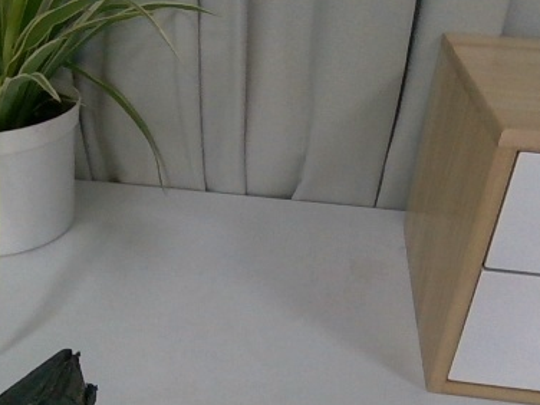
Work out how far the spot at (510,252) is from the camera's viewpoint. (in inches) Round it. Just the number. 14
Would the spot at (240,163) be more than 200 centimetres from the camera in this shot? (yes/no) No
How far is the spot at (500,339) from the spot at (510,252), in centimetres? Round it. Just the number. 7
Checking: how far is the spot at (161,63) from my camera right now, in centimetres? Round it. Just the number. 61
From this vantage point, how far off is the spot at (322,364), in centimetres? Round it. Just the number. 45
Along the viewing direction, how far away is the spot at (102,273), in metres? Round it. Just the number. 0.54
